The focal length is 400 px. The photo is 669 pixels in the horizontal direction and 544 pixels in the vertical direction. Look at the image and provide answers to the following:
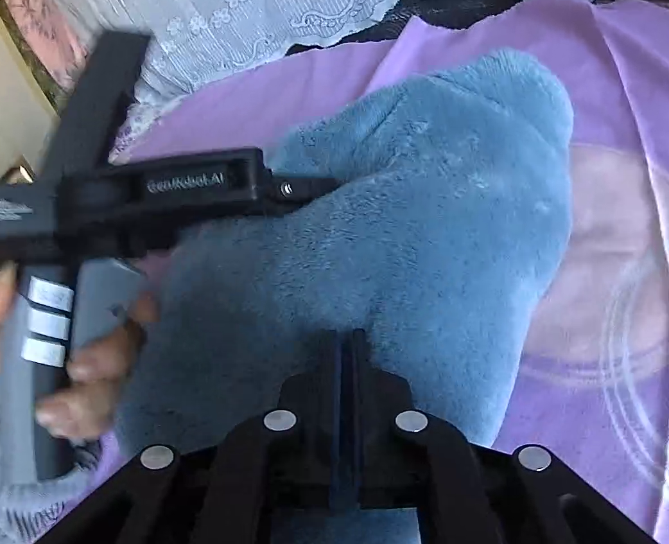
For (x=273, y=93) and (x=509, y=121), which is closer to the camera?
(x=509, y=121)

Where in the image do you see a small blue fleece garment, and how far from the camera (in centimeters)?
(429, 207), 13.0 centimeters

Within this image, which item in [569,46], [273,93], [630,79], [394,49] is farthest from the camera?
[273,93]

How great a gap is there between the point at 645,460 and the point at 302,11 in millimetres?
670

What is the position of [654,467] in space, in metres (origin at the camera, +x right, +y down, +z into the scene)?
(0.110, 0.071, 0.093)

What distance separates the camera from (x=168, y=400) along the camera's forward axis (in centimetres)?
13.0

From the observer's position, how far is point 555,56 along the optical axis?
0.267 m

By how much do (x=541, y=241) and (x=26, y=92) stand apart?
1.840 m

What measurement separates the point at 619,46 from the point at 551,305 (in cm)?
24.6

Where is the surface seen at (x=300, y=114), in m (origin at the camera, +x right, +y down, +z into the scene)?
(-0.035, -0.155, 0.371)

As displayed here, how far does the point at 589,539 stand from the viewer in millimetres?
50

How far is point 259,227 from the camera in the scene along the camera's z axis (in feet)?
0.488

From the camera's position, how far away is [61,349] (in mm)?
133

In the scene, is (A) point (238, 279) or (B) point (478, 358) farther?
(A) point (238, 279)

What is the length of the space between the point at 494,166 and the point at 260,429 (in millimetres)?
125

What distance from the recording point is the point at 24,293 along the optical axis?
4.95 inches

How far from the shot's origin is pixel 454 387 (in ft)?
0.358

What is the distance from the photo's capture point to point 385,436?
0.265 feet
